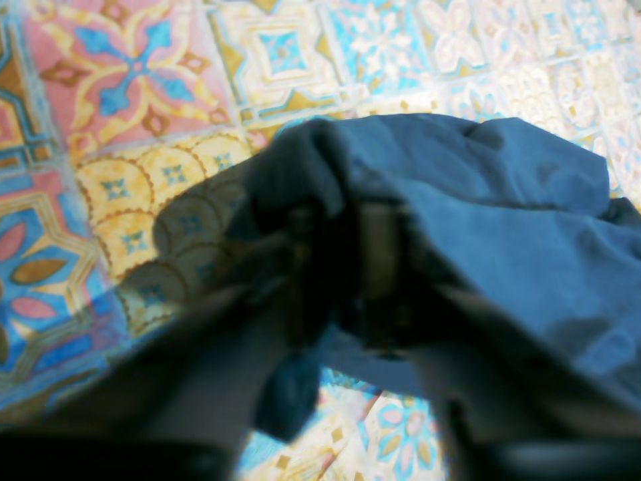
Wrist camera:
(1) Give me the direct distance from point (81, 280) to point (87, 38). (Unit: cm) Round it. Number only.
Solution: 12
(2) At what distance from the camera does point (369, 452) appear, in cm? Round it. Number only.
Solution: 23
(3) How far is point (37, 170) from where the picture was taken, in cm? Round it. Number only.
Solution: 18
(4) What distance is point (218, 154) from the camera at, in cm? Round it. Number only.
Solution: 21
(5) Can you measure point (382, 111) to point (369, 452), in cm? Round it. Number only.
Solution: 23
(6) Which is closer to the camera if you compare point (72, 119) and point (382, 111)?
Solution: point (72, 119)
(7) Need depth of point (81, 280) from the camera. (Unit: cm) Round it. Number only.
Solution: 18
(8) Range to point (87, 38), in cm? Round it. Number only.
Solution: 19
